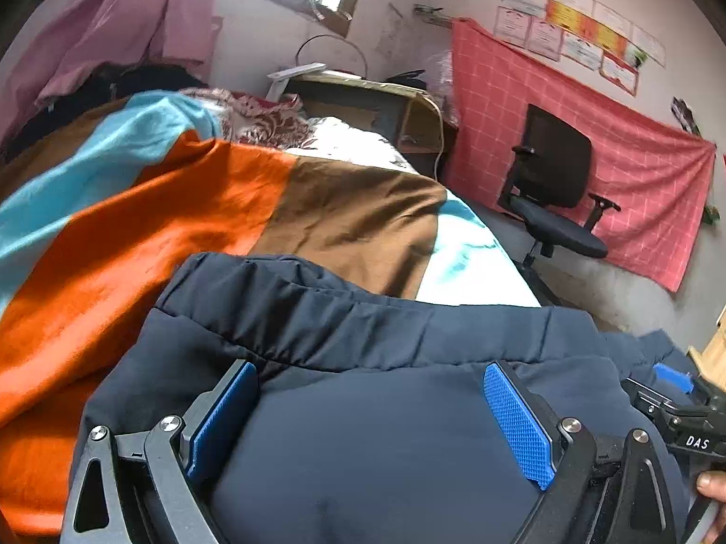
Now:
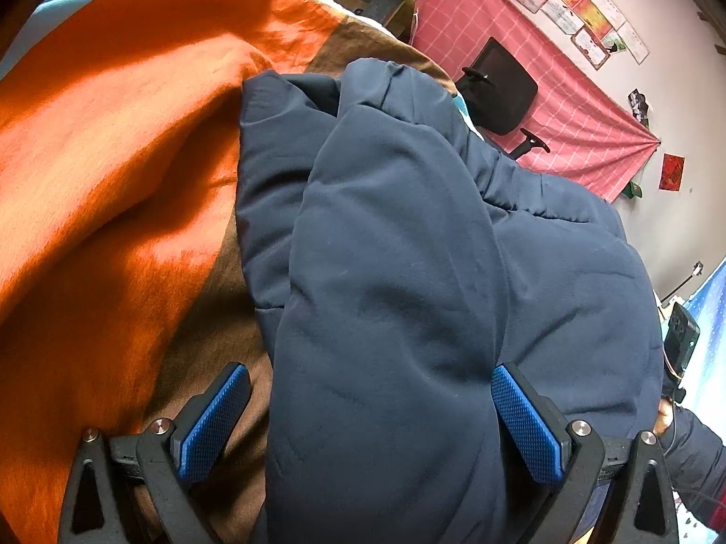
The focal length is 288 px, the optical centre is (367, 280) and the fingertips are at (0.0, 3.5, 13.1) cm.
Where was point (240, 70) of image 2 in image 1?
[171, 262]
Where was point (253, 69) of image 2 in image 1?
[190, 253]
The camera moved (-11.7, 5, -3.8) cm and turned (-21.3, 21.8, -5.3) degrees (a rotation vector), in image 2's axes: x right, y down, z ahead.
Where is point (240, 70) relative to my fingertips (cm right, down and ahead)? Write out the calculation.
Match in image 1: (171, 262)
Lens distortion: too large to triangulate
Depth by eye ≈ 11.9 cm
Right of the camera ≈ -7.2 cm
Down from the camera ≈ -12.0 cm
Offset = (right, down, depth) − fingertips = (-7.2, -12.0, 11.9) − (0.0, 3.5, 13.1) = (-7.2, -15.5, -1.2) cm
Would closing now pinch that exact spot? no
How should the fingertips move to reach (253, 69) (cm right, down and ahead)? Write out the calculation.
Match in image 1: (190, 253)
Lens distortion: too large to triangulate
Depth by eye ≈ 12.9 cm
Right of the camera ≈ -6.9 cm
Down from the camera ≈ -12.9 cm
Offset = (right, down, depth) − fingertips = (-6.9, -12.9, 12.9) − (0.0, 3.5, 13.1) = (-6.9, -16.4, -0.2) cm
Would closing now pinch that exact spot? no
